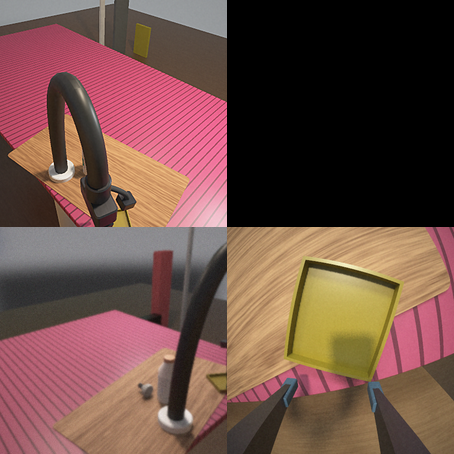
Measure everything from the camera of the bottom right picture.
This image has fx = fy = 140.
The z-distance from the camera to the tray at (340, 317) is 0.118 m.
Point (416, 244) lies at roughly 0.095 m from the camera.
The tray at (340, 317) and point (336, 415) sit about 0.479 m from each other.
The range from the camera to point (239, 366) is 0.147 m.
The distance between the camera and point (383, 386) comes out to 0.561 m.
The distance of point (239, 366) from point (423, 410) is about 0.496 m.
Out of point (346, 331) and point (423, 410), closest to the camera is point (346, 331).
In camera coordinates, point (336, 415) has a depth of 0.480 m.
